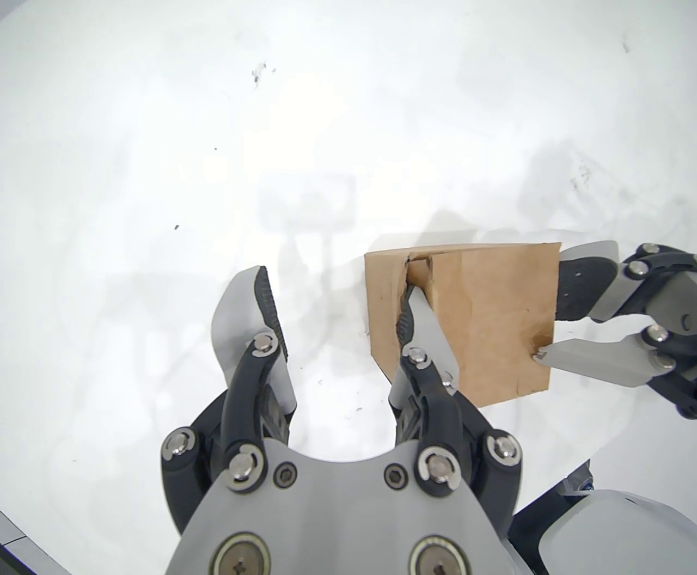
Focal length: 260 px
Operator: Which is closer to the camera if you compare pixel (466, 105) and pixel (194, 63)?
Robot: Pixel (194, 63)
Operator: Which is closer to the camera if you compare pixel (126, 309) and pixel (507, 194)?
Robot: Pixel (126, 309)
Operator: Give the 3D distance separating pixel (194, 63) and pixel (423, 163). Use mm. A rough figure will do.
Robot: 167 millimetres
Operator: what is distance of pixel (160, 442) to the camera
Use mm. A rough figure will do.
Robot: 193 millimetres
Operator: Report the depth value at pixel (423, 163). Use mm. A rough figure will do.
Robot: 189 millimetres
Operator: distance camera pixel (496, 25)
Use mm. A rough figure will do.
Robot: 179 millimetres
